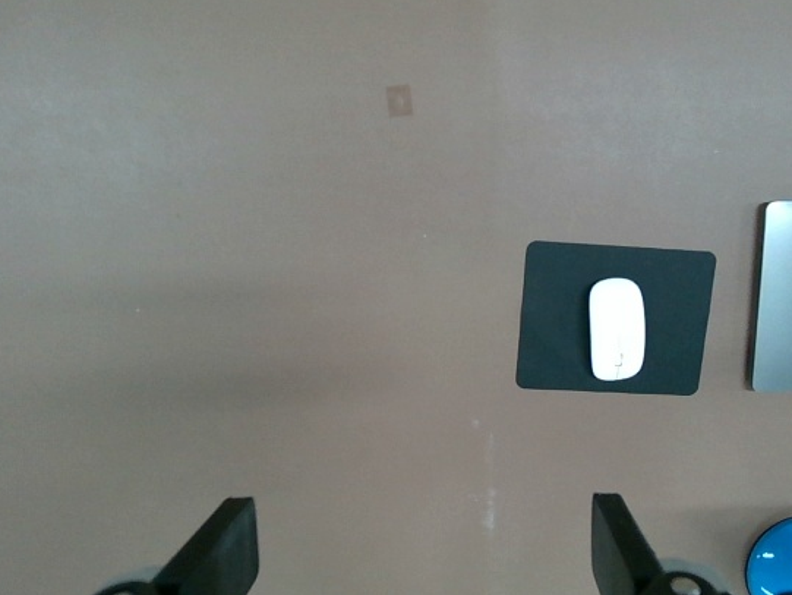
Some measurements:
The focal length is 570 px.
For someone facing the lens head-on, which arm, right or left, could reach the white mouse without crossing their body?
left
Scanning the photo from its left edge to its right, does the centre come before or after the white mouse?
before
